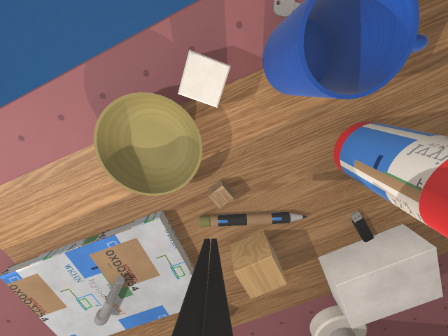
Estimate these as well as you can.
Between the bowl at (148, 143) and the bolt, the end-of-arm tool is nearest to the bowl.
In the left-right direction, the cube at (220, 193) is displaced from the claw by 0.8 cm right.
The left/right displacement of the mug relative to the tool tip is 12.6 cm right.
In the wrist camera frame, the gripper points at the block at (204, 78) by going up.
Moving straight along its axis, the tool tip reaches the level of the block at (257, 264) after 6.4 cm.
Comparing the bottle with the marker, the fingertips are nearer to the marker.
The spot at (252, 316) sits 27.3 cm from the gripper's fingertips.
